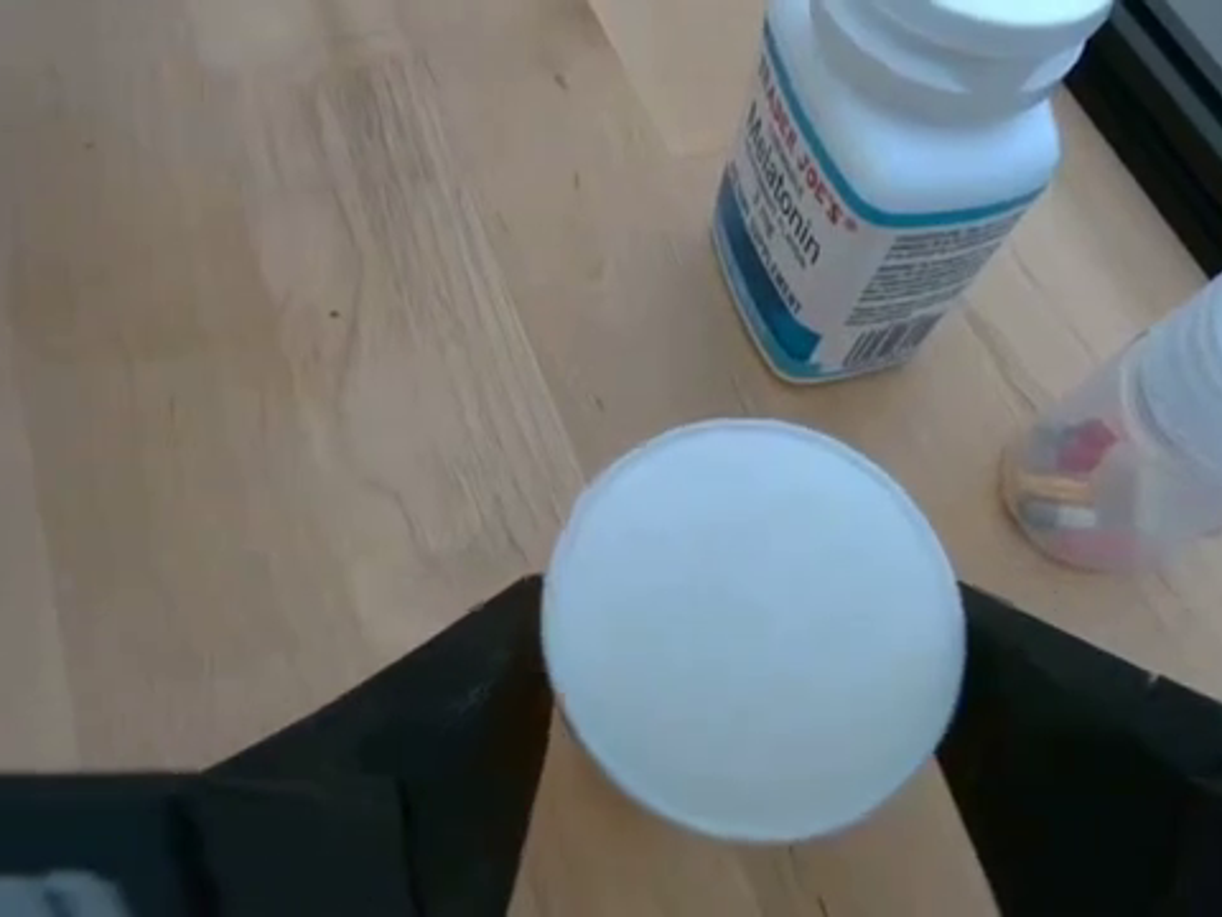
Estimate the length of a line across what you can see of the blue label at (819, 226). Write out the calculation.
Real span ~ 5.1 cm
Opposite edges: (726, 165), (946, 309)
Apparent span = sqrt((946 - 726)**2 + (309 - 165)**2) = 263 px
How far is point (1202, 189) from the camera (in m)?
0.193
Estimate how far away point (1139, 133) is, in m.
0.203
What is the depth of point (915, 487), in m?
0.167
